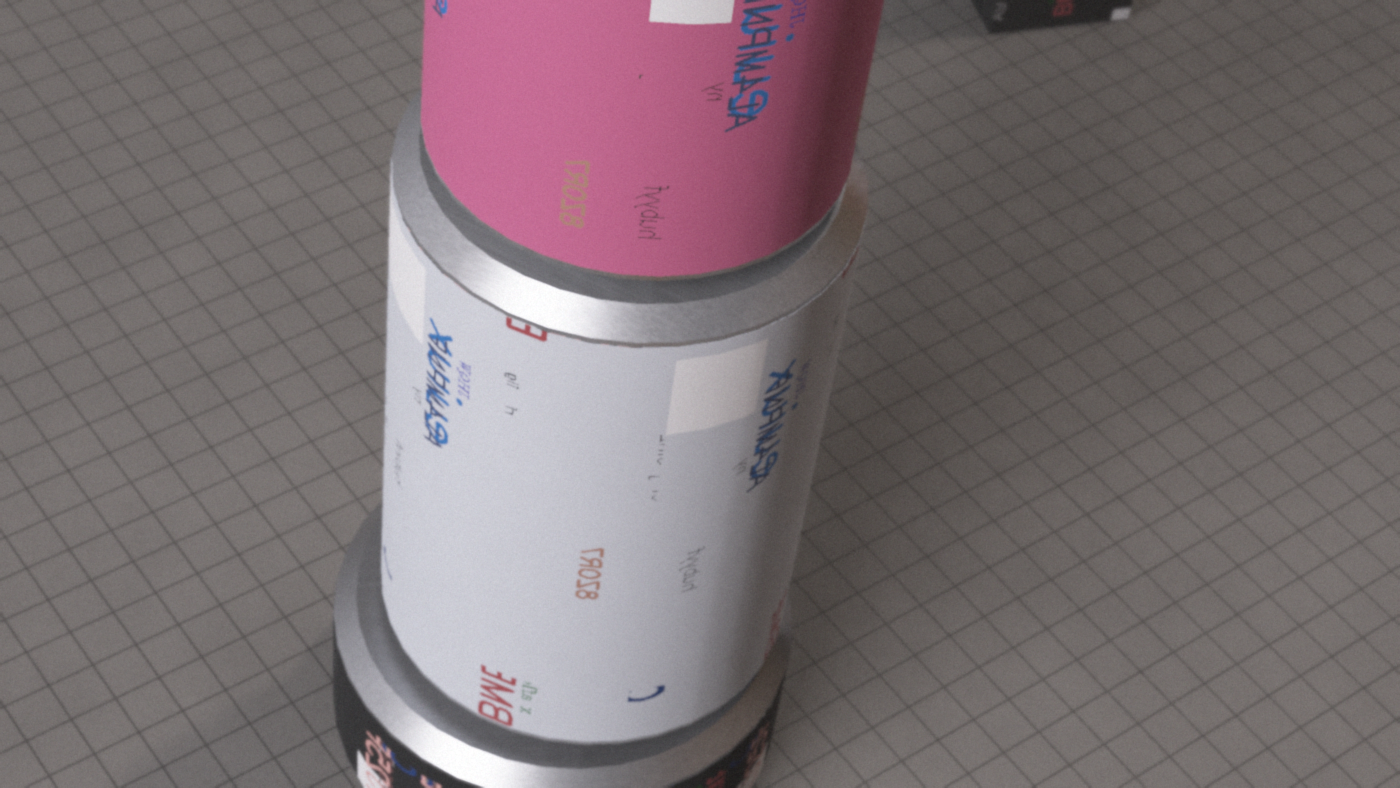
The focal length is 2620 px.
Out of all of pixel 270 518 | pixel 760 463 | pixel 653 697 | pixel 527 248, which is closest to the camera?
pixel 527 248

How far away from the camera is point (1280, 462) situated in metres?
0.572

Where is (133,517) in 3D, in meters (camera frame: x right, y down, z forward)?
(-0.114, 0.025, 0.528)

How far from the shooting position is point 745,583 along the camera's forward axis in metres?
0.438

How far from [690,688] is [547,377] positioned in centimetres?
8.5

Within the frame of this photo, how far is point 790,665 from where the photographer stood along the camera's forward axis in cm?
52.1

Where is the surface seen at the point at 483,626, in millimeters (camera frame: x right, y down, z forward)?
(-36, 39, 438)

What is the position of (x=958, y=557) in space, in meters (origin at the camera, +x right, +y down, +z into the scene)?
(0.054, 0.034, 0.544)

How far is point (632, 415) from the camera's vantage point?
392 mm

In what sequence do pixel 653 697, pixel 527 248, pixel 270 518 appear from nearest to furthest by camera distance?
pixel 527 248 → pixel 653 697 → pixel 270 518

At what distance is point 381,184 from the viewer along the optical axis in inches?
23.66

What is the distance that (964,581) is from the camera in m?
0.540

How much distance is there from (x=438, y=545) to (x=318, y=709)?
83 mm

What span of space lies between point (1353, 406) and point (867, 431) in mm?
112

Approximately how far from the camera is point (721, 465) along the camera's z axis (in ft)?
1.336

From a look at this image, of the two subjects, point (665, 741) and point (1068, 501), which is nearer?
point (665, 741)

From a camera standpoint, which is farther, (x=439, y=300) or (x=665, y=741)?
(x=665, y=741)

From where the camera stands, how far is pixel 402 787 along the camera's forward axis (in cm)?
47.1

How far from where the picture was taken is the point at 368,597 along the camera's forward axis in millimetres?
477

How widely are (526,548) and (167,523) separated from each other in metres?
0.136

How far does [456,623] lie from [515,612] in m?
0.015
